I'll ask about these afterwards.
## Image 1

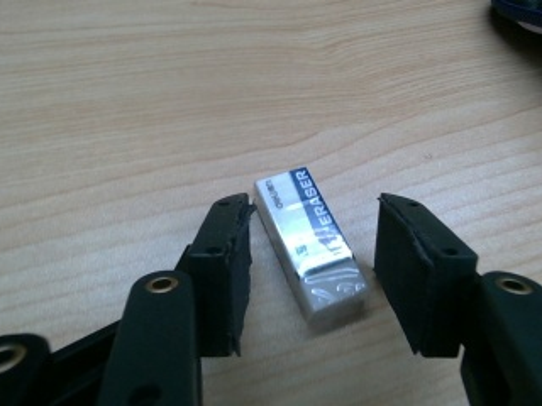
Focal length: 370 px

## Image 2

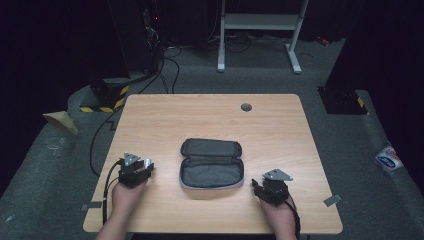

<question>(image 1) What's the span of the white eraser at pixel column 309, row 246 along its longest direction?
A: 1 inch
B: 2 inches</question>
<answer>B</answer>
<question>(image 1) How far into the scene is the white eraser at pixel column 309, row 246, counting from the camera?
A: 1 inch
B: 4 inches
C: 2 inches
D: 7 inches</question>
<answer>B</answer>
